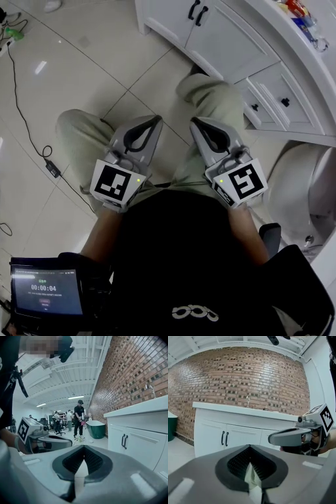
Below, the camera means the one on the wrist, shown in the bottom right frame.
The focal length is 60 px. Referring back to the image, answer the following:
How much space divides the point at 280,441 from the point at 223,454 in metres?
0.12

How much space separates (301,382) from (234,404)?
1610mm

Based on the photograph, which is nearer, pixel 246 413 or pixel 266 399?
pixel 246 413

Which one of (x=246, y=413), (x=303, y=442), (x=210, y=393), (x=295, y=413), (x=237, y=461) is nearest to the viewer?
(x=237, y=461)

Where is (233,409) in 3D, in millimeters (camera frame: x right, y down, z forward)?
(-138, -75, 432)

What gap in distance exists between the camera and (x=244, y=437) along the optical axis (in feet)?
1.58

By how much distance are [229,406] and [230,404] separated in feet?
1.82

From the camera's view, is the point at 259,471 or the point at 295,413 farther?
the point at 295,413

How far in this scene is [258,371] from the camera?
3.115ft

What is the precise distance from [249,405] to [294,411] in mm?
873

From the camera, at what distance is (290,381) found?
1009mm

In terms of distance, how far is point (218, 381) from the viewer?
2.934 feet

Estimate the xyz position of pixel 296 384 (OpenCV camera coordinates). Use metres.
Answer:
(1.005, -0.786, 1.025)

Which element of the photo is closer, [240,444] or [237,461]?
[237,461]

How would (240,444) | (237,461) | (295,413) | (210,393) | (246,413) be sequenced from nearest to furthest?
(237,461)
(246,413)
(240,444)
(210,393)
(295,413)

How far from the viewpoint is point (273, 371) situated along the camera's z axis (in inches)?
38.26

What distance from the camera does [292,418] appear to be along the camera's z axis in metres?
0.47

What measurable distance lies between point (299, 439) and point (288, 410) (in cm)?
109.3

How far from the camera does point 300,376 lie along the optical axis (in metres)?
1.03

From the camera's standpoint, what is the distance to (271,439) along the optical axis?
14.6 cm

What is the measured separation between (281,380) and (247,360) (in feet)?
2.68

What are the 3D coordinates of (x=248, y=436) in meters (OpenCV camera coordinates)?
(-0.031, 0.132, 0.484)

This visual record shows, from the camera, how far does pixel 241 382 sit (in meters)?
0.93
